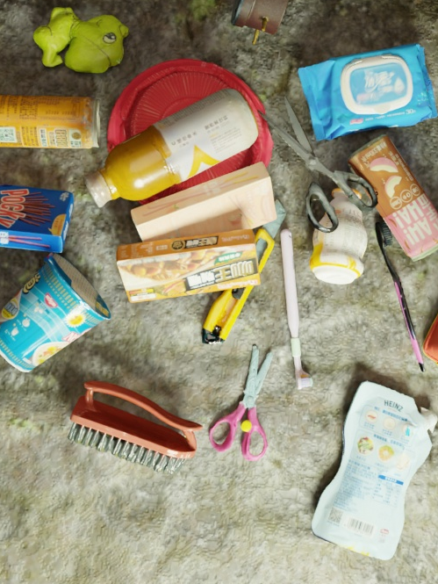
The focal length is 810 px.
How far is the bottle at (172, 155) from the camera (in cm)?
85.3
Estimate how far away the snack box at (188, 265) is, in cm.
90.5
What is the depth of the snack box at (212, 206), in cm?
91.1
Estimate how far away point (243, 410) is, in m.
0.94
